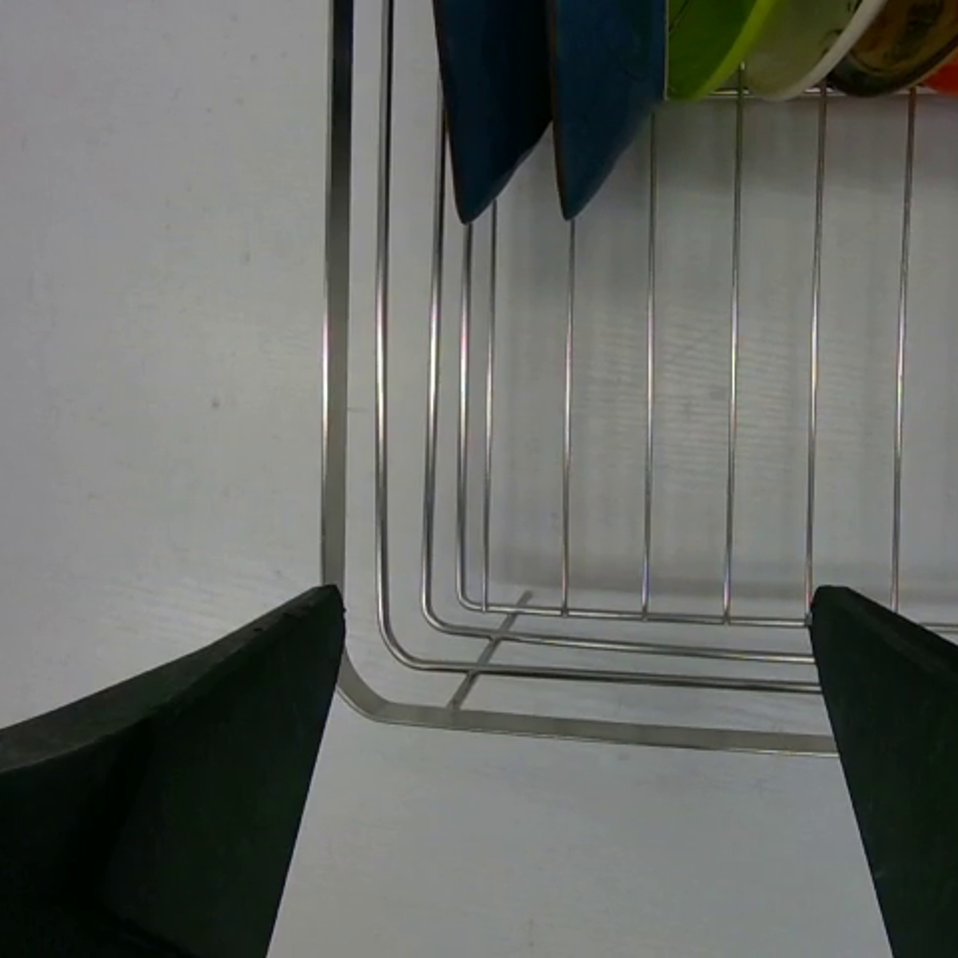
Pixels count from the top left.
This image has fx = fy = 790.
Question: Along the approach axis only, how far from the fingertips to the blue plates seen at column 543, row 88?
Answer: 6.0 inches.

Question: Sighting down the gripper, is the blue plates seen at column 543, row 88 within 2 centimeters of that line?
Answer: No

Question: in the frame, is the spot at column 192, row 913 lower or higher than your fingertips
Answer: Lower.

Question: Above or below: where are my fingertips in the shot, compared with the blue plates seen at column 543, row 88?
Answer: Below.

